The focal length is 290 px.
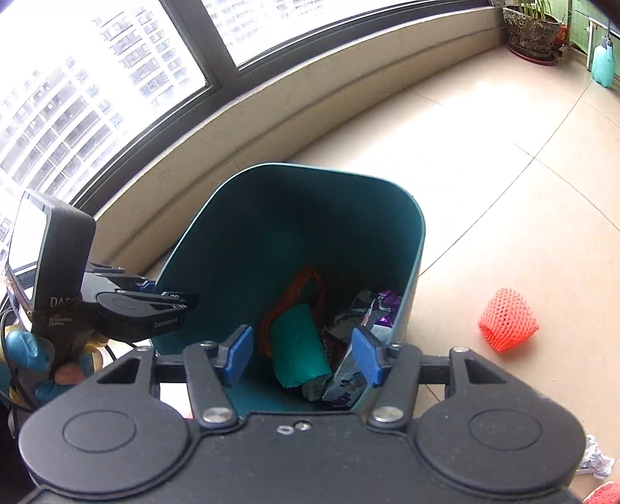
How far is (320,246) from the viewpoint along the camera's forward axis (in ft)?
1.274

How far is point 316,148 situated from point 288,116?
116 millimetres

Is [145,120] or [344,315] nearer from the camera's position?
[344,315]

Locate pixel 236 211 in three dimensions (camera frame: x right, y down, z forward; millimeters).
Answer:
(-78, -58, 315)

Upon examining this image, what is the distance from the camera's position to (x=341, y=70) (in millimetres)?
633

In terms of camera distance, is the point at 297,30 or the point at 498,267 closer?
the point at 498,267

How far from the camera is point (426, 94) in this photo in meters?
0.719

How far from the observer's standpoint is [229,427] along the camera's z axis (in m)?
0.053

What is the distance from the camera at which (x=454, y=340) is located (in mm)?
411

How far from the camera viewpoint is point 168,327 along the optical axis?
0.216 m

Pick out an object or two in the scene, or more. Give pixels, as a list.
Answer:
- blue glove [23, 349]

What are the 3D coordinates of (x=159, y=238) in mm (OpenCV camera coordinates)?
(-377, -65, 674)

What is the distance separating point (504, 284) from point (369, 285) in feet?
0.833

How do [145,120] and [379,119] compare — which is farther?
[379,119]

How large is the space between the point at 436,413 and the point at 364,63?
2.753 feet

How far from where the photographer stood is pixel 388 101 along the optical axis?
0.743 metres

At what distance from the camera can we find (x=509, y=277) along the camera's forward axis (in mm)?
423

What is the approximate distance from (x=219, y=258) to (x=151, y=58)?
516 mm
